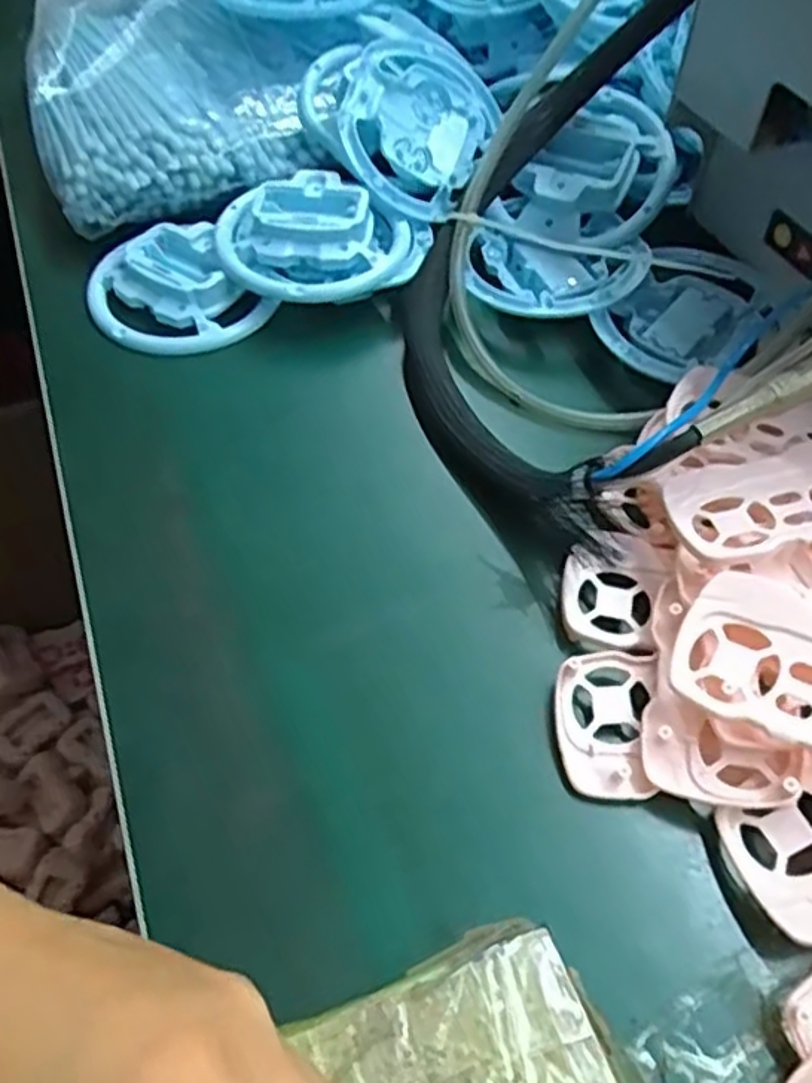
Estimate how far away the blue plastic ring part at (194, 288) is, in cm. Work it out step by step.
Opposite edges: (86, 305), (279, 306)
Actual size ≈ 10.4 cm
Apparent size = √((279 − 86)² + (306 − 305)²) = 193 px
Focal length ≈ 840 px
Distance = focal length × actual size / apparent size = 840 × 10.4 / 193 = 45.3 cm
